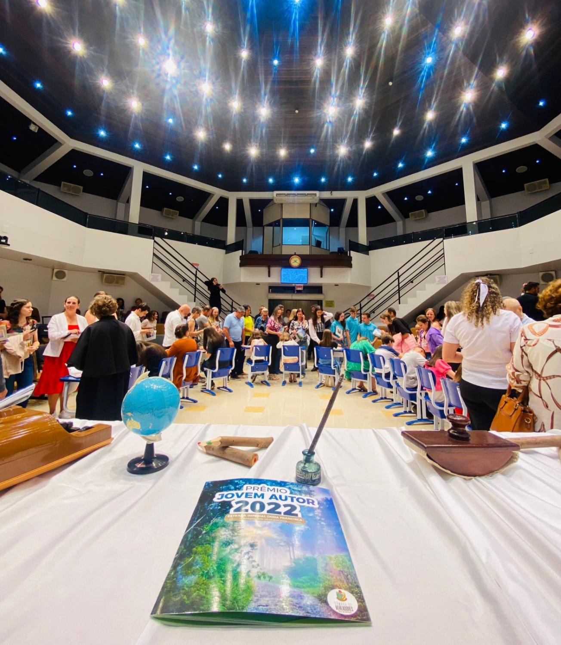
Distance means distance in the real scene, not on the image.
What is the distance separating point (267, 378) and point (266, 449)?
4.93m

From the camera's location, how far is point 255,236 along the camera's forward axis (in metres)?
14.1

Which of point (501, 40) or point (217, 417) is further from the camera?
point (501, 40)

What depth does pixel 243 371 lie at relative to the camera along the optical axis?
6.59m

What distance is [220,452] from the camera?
89 cm

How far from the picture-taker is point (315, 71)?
677 centimetres

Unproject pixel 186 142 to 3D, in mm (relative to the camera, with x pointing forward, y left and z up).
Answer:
(8906, 3032, 5821)

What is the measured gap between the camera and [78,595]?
0.42 meters

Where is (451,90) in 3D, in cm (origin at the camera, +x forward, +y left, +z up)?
(684, -425, 579)

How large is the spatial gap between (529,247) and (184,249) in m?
11.0

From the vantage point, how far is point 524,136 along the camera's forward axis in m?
7.98

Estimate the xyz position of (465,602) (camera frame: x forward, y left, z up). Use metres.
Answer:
(0.42, -0.29, -0.43)

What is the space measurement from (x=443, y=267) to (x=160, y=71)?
9641 mm

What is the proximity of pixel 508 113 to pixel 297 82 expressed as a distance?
5647 millimetres

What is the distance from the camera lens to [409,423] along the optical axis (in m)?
3.51

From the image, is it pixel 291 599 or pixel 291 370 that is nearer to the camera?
pixel 291 599

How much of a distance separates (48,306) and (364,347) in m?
10.6

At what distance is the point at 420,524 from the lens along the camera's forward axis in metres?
0.60

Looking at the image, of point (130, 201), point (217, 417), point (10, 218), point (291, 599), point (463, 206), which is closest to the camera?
point (291, 599)

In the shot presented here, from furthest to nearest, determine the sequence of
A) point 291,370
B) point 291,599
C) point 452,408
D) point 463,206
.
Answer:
point 463,206, point 291,370, point 452,408, point 291,599

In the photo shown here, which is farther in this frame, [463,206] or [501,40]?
[463,206]

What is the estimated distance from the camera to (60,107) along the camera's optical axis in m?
7.39

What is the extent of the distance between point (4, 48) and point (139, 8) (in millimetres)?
3232
